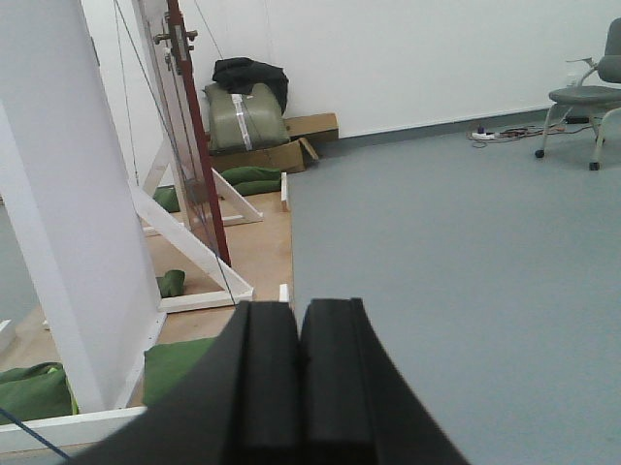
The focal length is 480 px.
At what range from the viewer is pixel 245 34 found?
3935mm

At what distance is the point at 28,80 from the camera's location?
118.9cm

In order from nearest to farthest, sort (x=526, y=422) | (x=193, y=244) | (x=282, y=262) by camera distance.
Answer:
(x=526, y=422) < (x=193, y=244) < (x=282, y=262)

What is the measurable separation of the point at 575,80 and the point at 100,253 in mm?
4111

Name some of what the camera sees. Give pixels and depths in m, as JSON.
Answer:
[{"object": "white panel", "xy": [58, 194], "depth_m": 1.256}, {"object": "metal handle", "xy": [172, 40], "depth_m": 1.697}, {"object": "brown door", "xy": [199, 165], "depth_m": 1.865}]

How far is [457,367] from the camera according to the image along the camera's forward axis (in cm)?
142.2

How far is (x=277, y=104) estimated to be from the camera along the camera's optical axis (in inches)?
152.87

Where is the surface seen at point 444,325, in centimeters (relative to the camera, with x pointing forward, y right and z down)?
(162.9, 48.7, 38.5)

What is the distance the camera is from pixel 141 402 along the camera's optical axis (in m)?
1.418

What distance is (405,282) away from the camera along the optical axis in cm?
193.3

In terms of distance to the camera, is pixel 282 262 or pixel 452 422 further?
pixel 282 262

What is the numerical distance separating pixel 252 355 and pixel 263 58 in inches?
162.57

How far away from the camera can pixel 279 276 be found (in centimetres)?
210.6

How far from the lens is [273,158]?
367.5 cm

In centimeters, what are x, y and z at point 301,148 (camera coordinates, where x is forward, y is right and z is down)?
(382.3, 0.4, -50.1)

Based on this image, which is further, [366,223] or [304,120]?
[304,120]

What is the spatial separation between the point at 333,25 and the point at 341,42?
14.3cm

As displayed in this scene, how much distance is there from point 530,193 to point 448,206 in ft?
1.508
